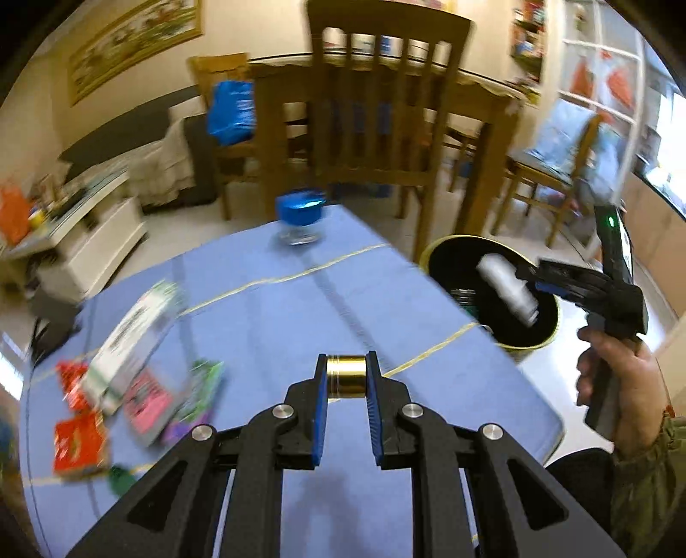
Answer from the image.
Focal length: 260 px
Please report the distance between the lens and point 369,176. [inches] approx. 27.9 inches
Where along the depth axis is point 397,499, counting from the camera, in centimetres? approx. 14.4 centimetres
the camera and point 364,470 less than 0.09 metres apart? no
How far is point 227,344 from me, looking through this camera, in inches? approx. 9.2 inches
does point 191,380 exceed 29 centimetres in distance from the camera no
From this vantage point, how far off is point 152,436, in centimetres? approx. 14.5 centimetres
